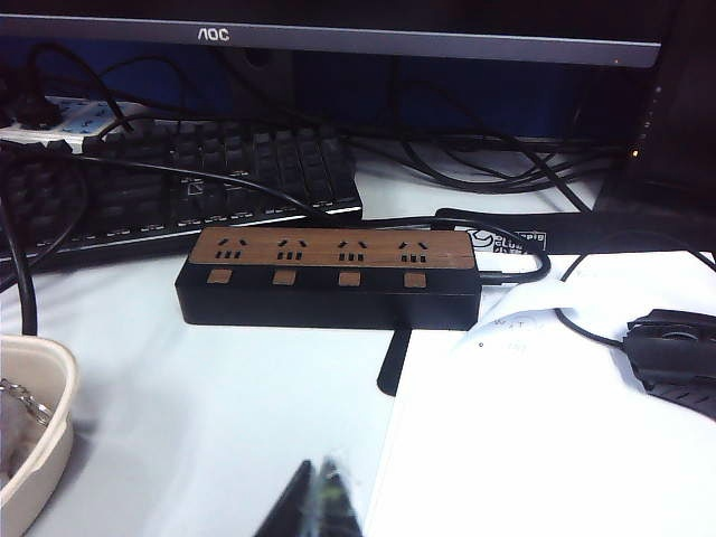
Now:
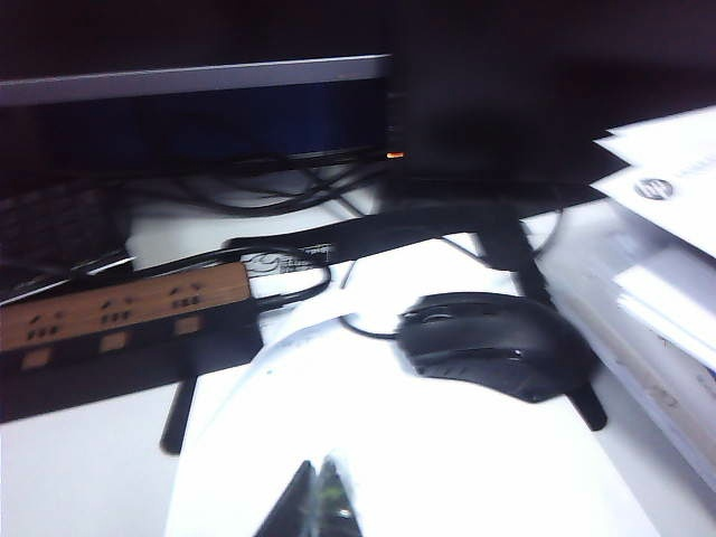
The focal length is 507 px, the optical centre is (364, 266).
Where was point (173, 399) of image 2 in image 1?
[390, 345]
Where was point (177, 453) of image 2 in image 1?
[392, 396]
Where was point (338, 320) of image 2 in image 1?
[554, 311]
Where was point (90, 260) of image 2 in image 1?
[328, 201]
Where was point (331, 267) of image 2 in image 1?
[550, 257]
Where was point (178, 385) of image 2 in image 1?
[394, 333]
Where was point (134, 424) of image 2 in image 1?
[354, 358]
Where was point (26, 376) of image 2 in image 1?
[276, 291]
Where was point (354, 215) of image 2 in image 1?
[572, 208]
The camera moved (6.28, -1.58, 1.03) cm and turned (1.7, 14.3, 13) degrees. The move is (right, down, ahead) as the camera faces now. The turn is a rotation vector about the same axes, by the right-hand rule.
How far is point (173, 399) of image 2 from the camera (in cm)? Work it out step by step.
Match in image 1: (390, 345)
Lens distortion: small
Without the rotation = (390, 345) rotated by (-1.7, -14.3, -13) degrees = (282, 368)
Disparity in x = 282 - 173 = 109 px
Pixels from centre = 282 - 364 = -82 px
Depth = (focal length * move right - pixels from centre * move ahead) / disparity = (507 * 6.28 - (-82) * 1.03) / 109 = (3183.96 - (-84.46)) / 109 = 3268.42 / 109 = 30.0 cm
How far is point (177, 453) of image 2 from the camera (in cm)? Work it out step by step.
Match in image 1: (392, 396)
Lens distortion: small
Without the rotation = (392, 396) rotated by (-1.7, -14.3, -13) degrees = (296, 418)
Disparity in x = 296 - 177 = 119 px
Pixels from centre = 296 - 364 = -68 px
Depth = (focal length * move right - pixels from centre * move ahead) / disparity = (507 * 6.28 - (-68) * 1.03) / 119 = (3183.96 - (-70.04)) / 119 = 3254 / 119 = 27.3 cm
